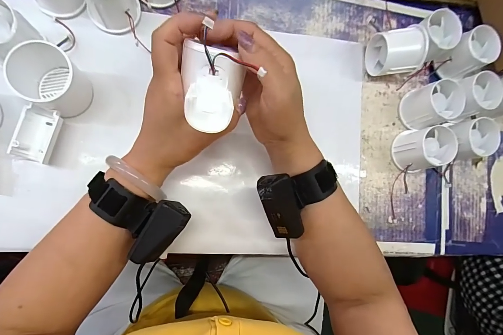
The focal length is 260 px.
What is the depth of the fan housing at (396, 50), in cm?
33.8
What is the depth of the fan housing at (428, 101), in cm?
35.0
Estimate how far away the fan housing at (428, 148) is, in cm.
34.6
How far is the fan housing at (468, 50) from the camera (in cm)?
35.4
